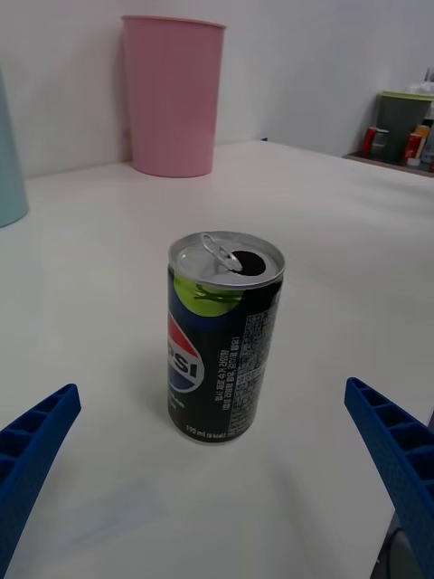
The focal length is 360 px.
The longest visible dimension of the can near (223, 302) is 4.4in.
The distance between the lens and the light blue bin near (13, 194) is 16.2in.
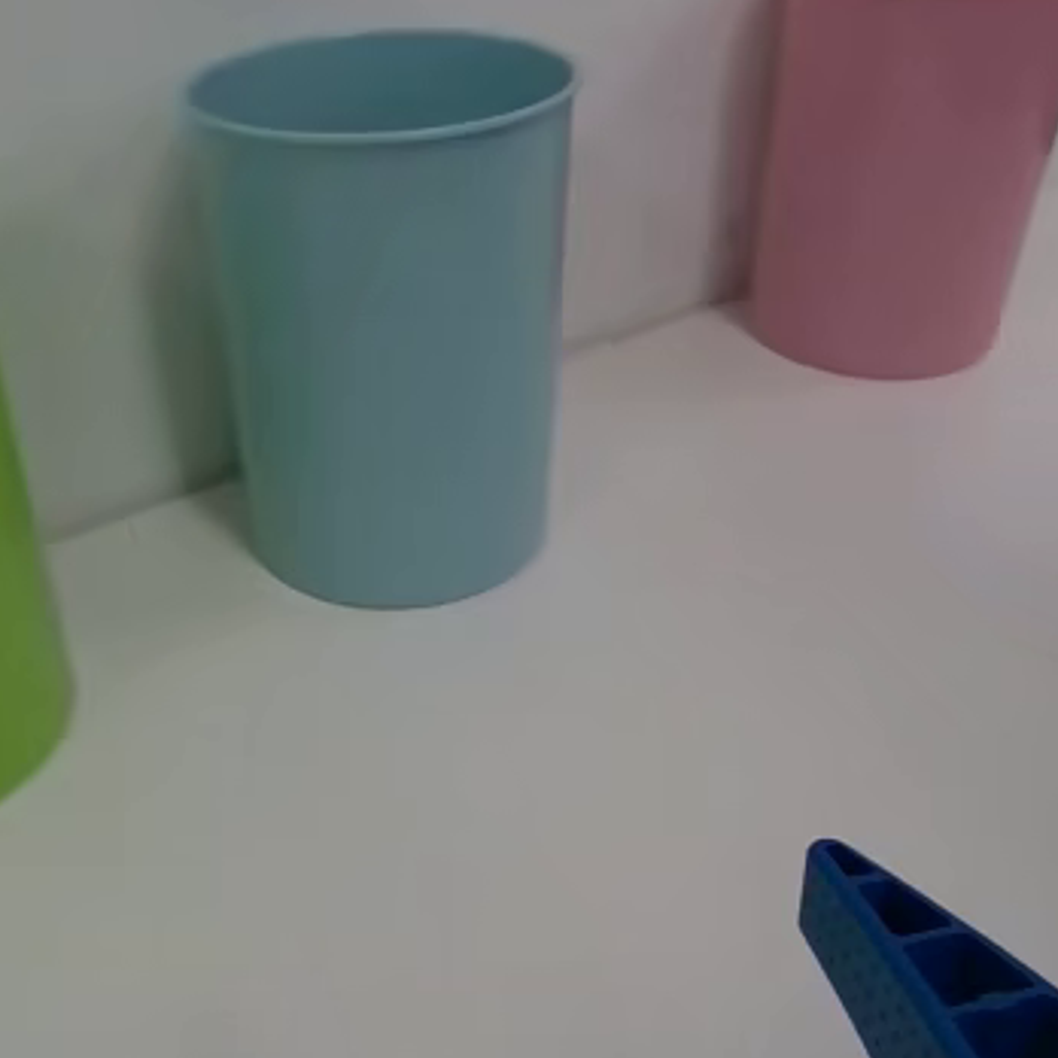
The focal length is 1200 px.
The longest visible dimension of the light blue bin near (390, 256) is 10.5in.
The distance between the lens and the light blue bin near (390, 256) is 18.1in.
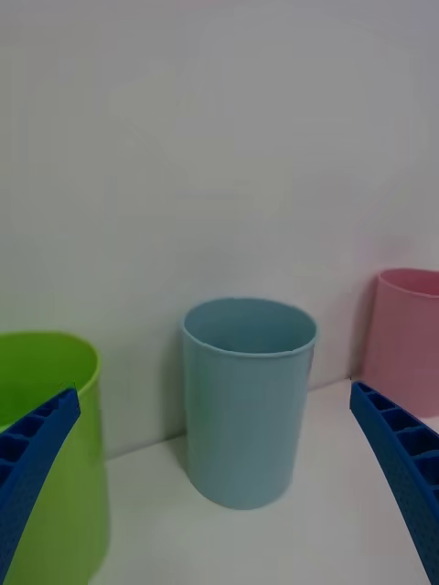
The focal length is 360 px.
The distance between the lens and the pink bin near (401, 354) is 23.5in.
